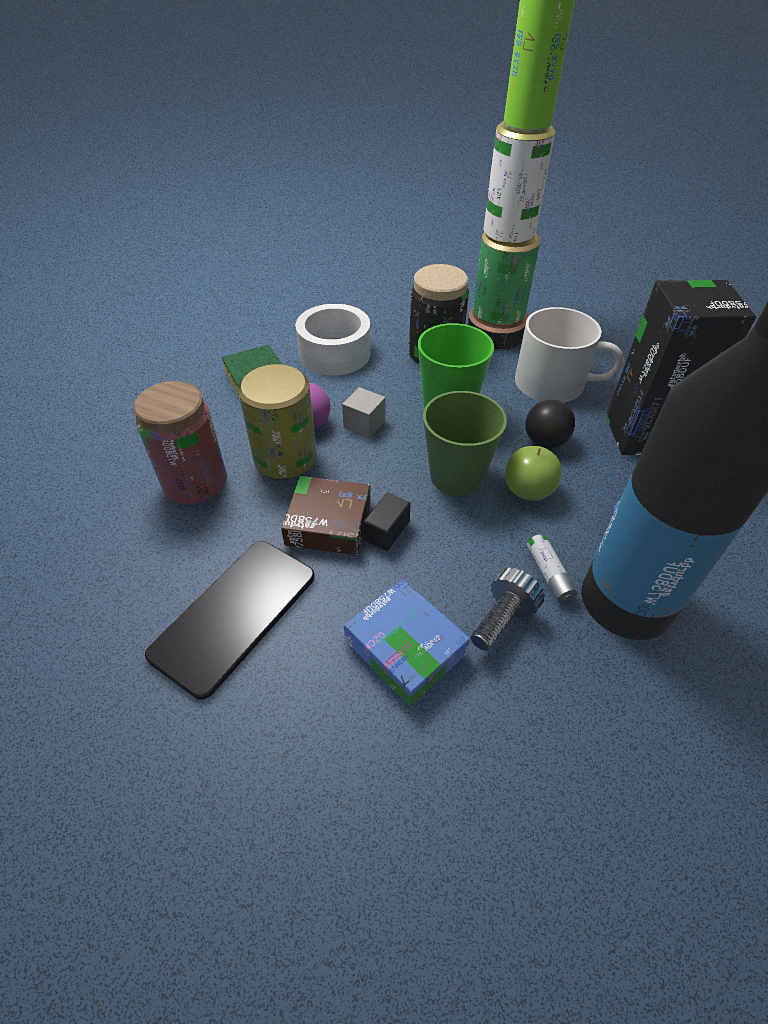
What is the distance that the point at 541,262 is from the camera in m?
1.019

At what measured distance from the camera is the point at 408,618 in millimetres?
534

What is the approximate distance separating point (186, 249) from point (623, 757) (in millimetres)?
1016

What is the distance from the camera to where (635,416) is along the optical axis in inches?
26.49

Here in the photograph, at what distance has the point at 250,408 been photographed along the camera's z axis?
609 millimetres

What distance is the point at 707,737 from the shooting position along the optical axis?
0.495 metres

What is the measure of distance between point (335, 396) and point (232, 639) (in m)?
0.366

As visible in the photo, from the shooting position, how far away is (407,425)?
0.747 m

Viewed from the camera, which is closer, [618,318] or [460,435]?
[460,435]

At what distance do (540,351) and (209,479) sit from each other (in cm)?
42.0

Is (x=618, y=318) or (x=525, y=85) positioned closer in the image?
(x=525, y=85)

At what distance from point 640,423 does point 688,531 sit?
272 millimetres

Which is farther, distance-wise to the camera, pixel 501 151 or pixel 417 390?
pixel 417 390

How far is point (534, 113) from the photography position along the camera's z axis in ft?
2.109

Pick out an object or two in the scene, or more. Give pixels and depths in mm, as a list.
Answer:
- can (517, 184): 693 mm
- battery (552, 568): 581 mm

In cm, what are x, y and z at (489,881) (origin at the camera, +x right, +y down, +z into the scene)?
(7.5, 26.4, 42.8)

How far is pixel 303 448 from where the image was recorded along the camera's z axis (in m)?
0.659

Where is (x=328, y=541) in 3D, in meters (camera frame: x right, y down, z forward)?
(-0.056, 0.030, 0.605)
